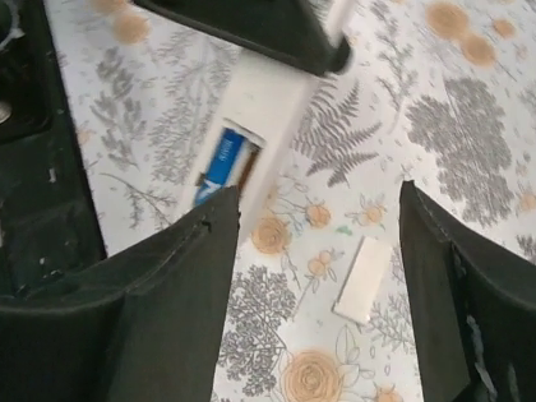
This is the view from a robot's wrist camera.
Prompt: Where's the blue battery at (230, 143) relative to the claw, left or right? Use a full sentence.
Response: The lateral correction needed for the blue battery at (230, 143) is to the left.

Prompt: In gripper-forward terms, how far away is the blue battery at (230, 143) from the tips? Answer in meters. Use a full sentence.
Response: Along the tool axis, the blue battery at (230, 143) sits beyond the tool tip by 0.062 m.

